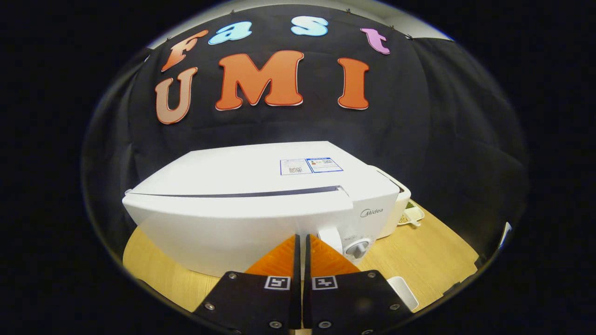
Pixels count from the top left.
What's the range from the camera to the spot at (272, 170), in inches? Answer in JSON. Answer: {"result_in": 7.9}
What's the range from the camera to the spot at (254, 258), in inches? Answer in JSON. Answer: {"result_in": 6.0}
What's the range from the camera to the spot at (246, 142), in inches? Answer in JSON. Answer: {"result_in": 22.4}
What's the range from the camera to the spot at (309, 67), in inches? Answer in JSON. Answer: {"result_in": 17.6}
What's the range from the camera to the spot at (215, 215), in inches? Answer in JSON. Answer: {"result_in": 4.6}
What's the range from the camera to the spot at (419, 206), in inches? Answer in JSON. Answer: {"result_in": 17.4}
